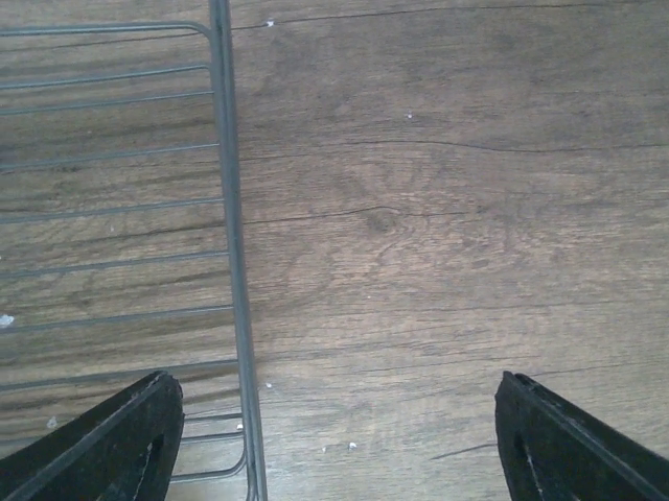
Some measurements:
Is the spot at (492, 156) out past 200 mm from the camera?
Yep
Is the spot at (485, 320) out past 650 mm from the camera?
Nope
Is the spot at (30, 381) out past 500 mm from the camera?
Nope
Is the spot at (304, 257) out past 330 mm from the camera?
Nope
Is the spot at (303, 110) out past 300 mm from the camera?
Nope
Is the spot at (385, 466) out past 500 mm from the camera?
Nope
